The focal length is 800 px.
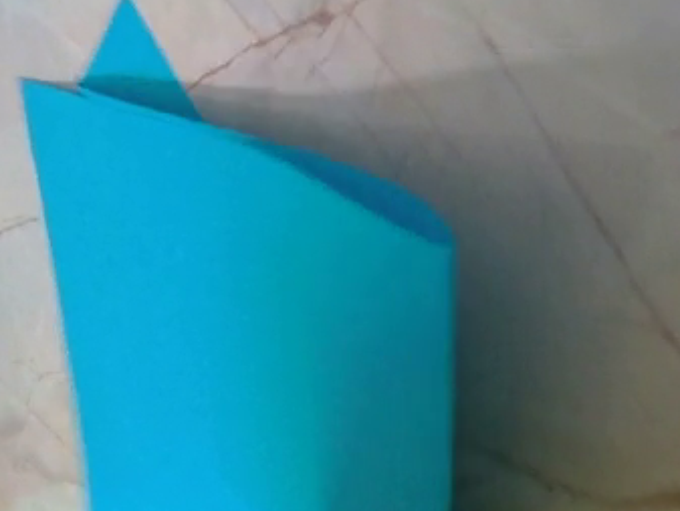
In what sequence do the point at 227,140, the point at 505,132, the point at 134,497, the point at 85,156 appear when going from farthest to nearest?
the point at 134,497 > the point at 85,156 > the point at 227,140 > the point at 505,132

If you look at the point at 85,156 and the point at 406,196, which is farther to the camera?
the point at 85,156

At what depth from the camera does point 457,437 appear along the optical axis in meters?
0.081

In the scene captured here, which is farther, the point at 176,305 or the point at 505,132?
the point at 176,305

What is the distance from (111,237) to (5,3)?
0.125 feet

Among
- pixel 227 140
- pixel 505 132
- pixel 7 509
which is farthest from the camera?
pixel 7 509

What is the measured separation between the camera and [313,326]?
0.085 meters

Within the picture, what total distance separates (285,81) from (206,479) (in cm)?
6.0

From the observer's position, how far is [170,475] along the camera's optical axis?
123mm

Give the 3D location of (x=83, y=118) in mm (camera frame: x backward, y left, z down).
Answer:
(-111, 35, -19)

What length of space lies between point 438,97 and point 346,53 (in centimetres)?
1.1

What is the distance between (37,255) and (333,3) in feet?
0.279

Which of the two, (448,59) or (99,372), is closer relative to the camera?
(448,59)

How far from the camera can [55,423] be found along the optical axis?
0.158 metres

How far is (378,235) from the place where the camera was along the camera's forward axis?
0.074 meters

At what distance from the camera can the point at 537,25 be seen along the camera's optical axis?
0.204ft

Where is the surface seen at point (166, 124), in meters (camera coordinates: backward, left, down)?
(-0.096, 0.021, -0.015)

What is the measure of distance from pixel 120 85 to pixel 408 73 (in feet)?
0.158

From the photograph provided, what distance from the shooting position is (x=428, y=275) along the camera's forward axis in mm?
70

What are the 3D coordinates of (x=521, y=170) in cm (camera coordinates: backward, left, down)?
(-6.7, -1.5, -0.7)

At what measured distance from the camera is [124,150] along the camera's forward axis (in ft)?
0.347

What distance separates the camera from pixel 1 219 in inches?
5.73

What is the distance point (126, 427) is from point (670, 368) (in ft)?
0.310
